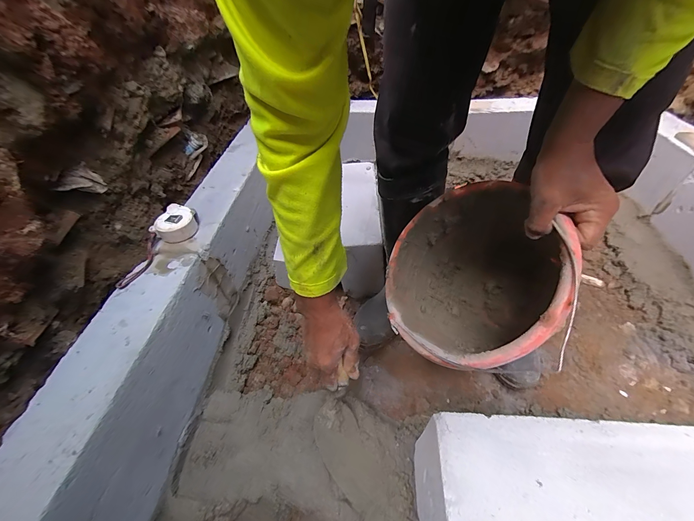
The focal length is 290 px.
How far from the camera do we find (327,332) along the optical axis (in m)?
0.40

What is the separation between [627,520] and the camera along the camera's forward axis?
0.830 feet

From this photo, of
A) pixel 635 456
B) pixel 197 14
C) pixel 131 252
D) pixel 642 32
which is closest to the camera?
pixel 642 32

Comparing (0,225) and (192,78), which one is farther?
(192,78)

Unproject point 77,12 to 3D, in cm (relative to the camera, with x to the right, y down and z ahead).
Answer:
(-42.1, -38.8, 46.0)

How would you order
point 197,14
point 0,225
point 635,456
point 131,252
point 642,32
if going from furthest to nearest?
point 197,14
point 131,252
point 0,225
point 635,456
point 642,32

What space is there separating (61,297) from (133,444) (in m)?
0.28

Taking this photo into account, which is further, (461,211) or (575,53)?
(461,211)

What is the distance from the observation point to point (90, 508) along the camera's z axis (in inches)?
12.75

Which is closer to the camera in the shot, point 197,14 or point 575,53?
point 575,53

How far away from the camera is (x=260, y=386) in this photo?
56.9cm

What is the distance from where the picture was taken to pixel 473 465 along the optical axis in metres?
0.28

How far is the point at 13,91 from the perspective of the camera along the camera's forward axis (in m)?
0.39

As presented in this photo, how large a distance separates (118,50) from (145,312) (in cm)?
49.4

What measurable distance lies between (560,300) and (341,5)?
12.38 inches

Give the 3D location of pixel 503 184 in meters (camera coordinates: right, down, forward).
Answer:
(0.204, -0.099, 0.383)

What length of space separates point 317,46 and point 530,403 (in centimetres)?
66.1

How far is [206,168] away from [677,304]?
3.972 feet

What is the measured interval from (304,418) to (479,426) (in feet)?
1.00

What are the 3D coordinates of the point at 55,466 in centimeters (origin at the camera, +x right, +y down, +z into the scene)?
(-29.8, 21.0, 30.1)

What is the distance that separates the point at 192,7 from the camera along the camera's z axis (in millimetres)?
709

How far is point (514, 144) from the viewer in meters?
0.96

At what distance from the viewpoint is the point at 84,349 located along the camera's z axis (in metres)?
0.39
